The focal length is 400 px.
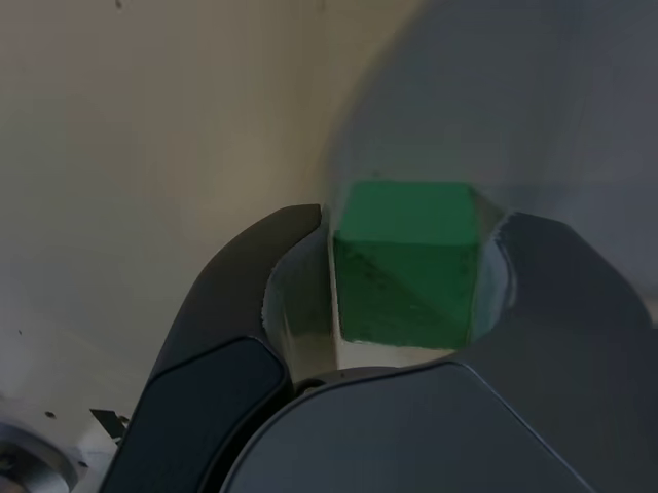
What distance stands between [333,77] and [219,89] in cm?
3.9

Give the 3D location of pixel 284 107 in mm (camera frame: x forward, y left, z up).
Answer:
(134, 14, 47)

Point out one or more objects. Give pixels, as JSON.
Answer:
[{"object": "green cube", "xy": [406, 262]}]

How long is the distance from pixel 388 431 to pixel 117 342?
0.214m

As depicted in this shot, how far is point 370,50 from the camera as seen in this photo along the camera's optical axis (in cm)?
12.0

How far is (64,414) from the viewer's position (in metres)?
0.285

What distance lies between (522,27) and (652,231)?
82 mm

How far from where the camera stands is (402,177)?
0.140m

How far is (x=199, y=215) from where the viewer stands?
0.165 m

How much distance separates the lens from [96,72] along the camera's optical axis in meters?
0.140

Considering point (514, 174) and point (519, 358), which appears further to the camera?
point (514, 174)

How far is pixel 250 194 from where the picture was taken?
156 millimetres

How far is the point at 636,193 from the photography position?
0.128m

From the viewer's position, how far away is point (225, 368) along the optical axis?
69 millimetres

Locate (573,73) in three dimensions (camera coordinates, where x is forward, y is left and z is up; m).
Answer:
(0.113, -0.070, 0.050)

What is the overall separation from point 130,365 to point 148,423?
7.80 inches

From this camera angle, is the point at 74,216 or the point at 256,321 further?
the point at 74,216

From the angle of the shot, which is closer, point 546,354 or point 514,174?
point 546,354
